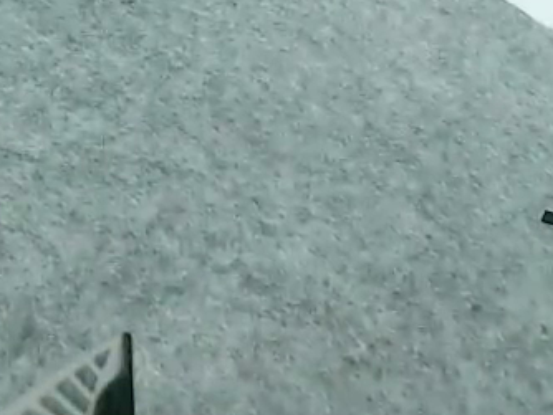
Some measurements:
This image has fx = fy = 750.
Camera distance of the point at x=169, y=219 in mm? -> 233 millimeters from the camera.
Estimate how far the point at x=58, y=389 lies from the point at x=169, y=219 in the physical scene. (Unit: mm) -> It comes to 129 millimeters.
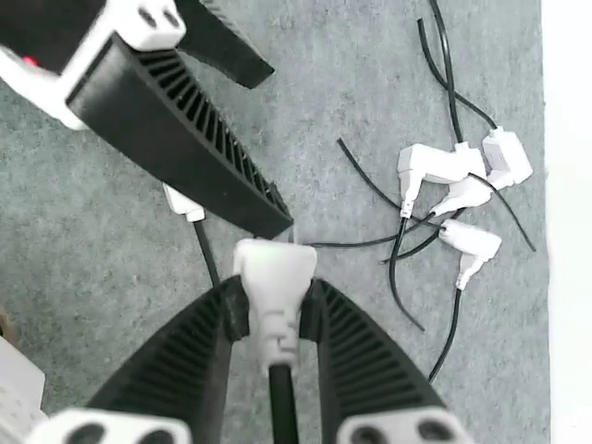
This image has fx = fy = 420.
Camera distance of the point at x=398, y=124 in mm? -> 350 millimeters from the camera.
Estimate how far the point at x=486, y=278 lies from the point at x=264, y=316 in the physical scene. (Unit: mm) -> It comes to 365 millimeters.
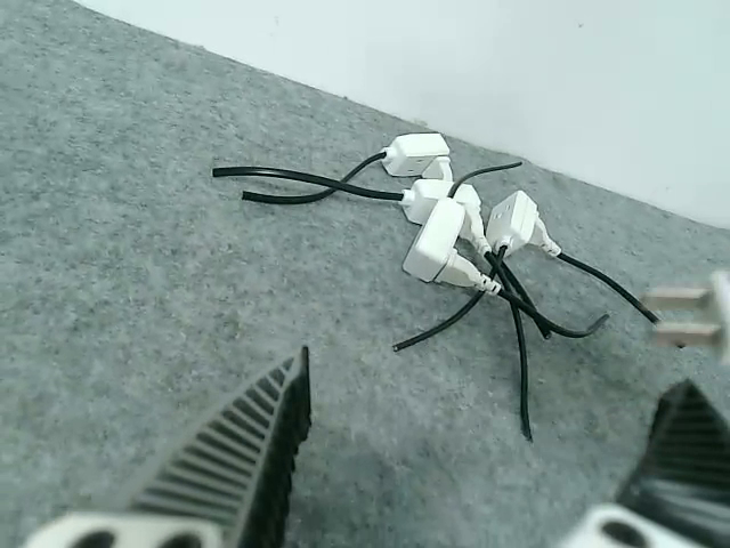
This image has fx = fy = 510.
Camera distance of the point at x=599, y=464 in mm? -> 281 millimeters from the camera.
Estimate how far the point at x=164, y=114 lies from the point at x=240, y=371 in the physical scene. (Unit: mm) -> It comes to 189 millimeters.
